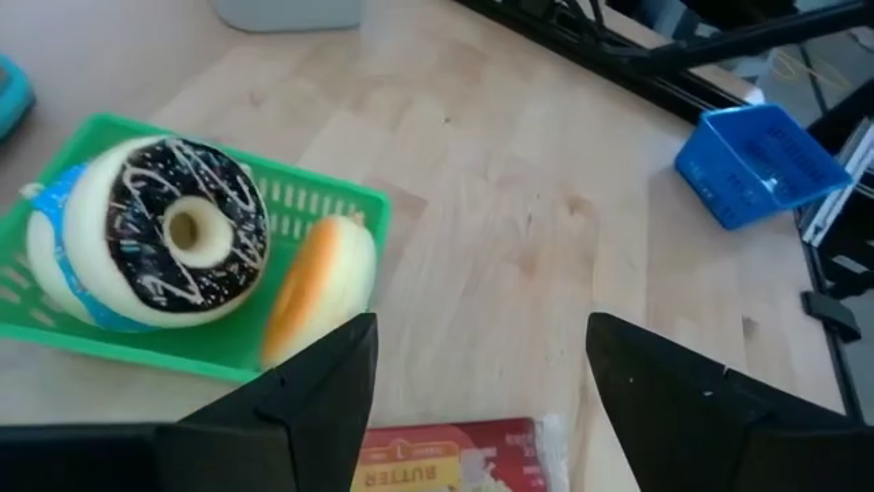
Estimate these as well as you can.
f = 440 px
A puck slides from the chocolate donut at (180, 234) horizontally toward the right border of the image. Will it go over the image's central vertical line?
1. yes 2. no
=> 1. yes
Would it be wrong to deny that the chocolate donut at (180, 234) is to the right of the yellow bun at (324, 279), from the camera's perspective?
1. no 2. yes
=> 1. no
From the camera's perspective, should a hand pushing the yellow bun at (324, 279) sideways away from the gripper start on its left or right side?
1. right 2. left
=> 1. right
